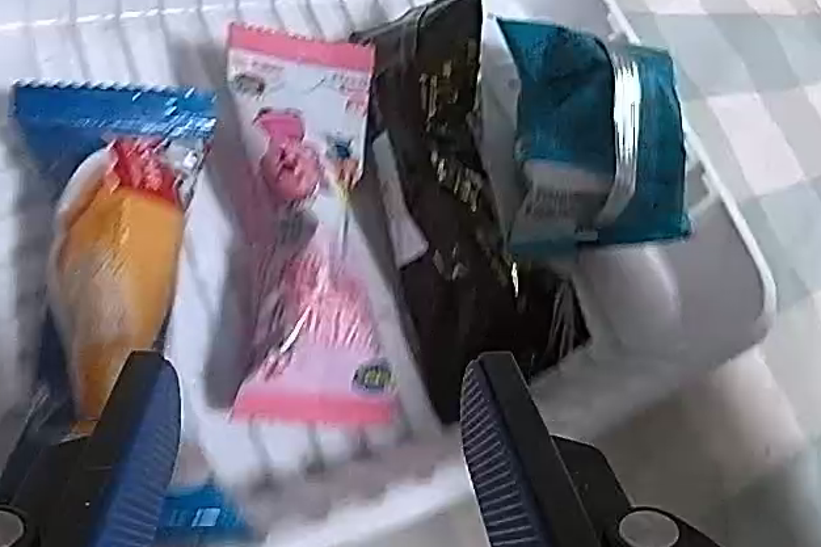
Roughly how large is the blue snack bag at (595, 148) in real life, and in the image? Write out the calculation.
Real size ≈ 7.2 cm
Edge pixels: (590, 34), (600, 244)
Size in pixels = √((600 - 590)² + (244 - 34)²) = 210 px
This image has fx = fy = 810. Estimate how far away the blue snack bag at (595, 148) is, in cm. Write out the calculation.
Distance from the camera = focal length · real size / size in pixels = 810 · 7.2 / 210 = 27.8 cm
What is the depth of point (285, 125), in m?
0.23
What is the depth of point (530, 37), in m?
0.27
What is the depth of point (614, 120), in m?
0.25
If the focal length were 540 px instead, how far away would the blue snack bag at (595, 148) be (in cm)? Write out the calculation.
Distance from the camera = focal length · real size / size in pixels = 540 · 7.2 / 210 = 18.5 cm
